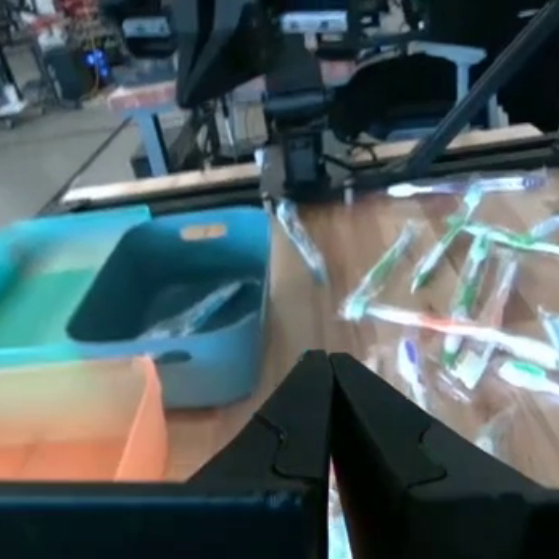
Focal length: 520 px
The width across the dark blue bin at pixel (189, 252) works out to 16.6 cm.
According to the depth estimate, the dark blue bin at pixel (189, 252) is 53.4 cm from the camera.
